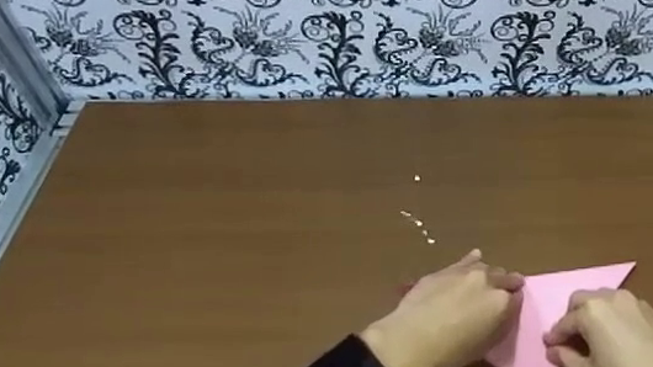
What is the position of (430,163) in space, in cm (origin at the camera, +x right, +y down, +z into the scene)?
(12.8, -2.6, 79.6)

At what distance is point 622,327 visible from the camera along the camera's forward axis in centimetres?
48.2

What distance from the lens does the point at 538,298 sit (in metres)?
0.627

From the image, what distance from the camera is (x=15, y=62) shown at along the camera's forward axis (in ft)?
3.124

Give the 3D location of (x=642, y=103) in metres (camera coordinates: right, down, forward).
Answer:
(0.430, -0.113, 0.827)

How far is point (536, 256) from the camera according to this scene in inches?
26.49

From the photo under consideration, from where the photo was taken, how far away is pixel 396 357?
19.29 inches

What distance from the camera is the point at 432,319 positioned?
50.6cm

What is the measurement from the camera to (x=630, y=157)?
765 millimetres

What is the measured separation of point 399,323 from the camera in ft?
1.665

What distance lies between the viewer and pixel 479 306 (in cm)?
52.0

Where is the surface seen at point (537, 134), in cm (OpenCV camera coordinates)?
(27.4, -6.6, 81.7)
